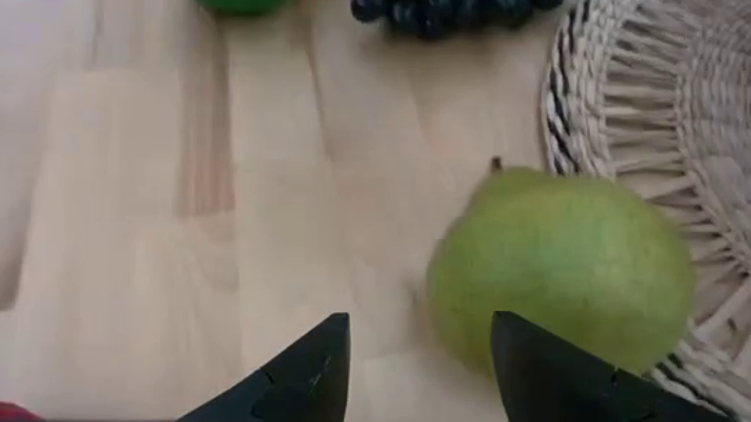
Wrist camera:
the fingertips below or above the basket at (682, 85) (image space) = below
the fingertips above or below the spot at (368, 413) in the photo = above
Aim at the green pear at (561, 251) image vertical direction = up
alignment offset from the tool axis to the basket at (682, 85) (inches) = 5.7 to the right, 2.2 up
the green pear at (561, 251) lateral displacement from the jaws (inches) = 1.5 to the right
